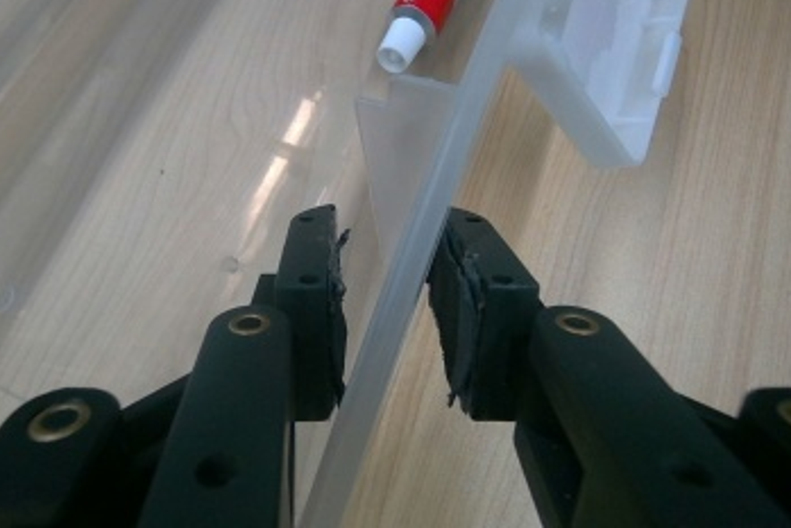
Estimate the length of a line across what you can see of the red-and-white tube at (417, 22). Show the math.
True span ≈ 1.9 cm
Endpoints: (392, 8), (435, 33)
Span in the image = √((435 − 392)² + (33 − 8)²) = 50 px
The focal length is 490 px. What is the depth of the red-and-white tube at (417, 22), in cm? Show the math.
Depth = focal length × true span / span in the image = 490 × 1.9 / 50 = 18.6 cm
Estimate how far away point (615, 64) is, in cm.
12.9
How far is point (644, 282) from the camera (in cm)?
16.4
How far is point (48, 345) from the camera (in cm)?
17.8
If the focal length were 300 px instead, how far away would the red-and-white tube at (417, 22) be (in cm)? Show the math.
Depth = focal length × true span / span in the image = 300 × 1.9 / 50 = 11.4 cm
